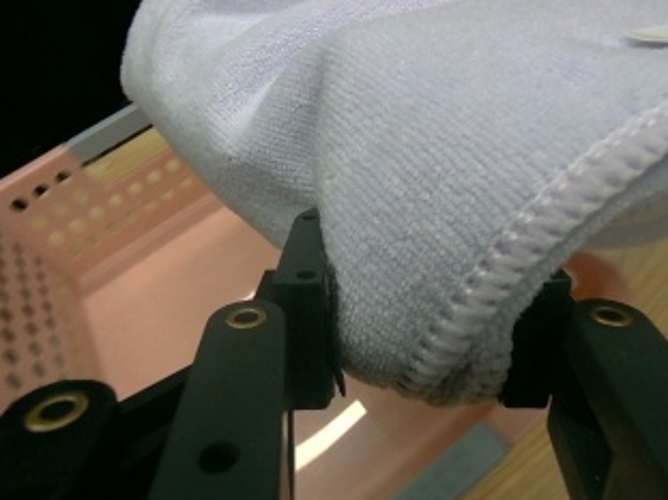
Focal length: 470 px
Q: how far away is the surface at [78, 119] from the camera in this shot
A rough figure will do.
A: around 162 centimetres
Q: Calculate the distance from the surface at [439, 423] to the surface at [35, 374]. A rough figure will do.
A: around 19 centimetres
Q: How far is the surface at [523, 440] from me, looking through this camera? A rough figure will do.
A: around 19 centimetres
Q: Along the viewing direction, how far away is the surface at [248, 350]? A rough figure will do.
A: around 7 centimetres
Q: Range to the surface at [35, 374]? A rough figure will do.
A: around 23 centimetres
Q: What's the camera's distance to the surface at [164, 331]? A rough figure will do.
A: around 29 centimetres
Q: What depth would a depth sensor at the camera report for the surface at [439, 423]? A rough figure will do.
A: around 21 centimetres
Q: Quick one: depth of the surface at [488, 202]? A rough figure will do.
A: around 7 centimetres
